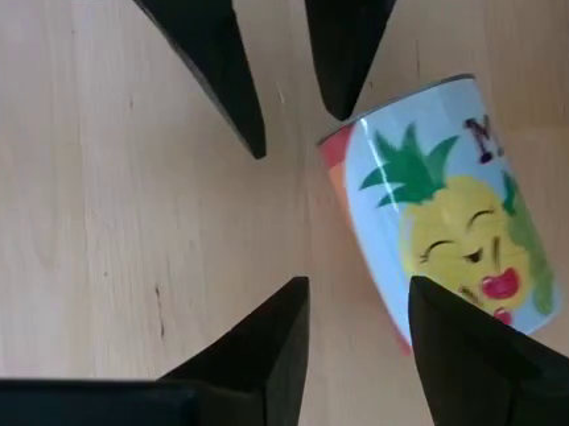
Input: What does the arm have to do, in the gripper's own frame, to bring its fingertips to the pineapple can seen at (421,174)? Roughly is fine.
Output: It's 2 cm to the right, 2 cm up and 4 cm forward.
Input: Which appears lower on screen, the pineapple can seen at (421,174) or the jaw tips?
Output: In the picture, the jaw tips appear lower than the pineapple can seen at (421,174).
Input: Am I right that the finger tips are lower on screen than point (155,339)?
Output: No.
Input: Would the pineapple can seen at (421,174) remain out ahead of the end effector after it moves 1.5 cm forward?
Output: Yes
